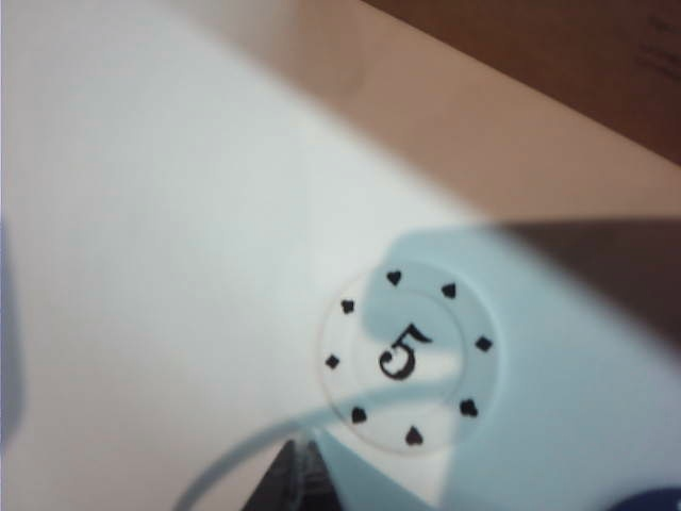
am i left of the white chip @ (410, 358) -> Yes.
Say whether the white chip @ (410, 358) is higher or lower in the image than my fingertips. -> Higher.
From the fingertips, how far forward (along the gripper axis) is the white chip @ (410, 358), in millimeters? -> 13 mm.
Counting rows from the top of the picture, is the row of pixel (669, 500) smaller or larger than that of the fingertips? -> Larger.
